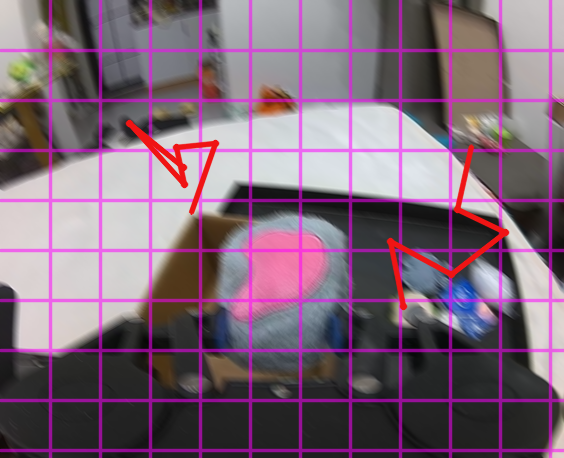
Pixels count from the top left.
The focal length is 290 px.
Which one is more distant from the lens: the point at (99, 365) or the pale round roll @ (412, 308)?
the pale round roll @ (412, 308)
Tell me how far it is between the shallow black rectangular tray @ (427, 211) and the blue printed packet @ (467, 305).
151mm
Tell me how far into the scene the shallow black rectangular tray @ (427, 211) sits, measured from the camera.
373mm
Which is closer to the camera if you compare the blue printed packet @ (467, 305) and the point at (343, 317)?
the point at (343, 317)
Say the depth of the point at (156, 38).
2002mm
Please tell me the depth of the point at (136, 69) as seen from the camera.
2516mm
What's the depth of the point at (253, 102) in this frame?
1522mm
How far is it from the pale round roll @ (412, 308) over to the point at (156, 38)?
2794mm
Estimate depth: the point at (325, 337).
107mm
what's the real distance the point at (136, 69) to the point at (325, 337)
3402mm
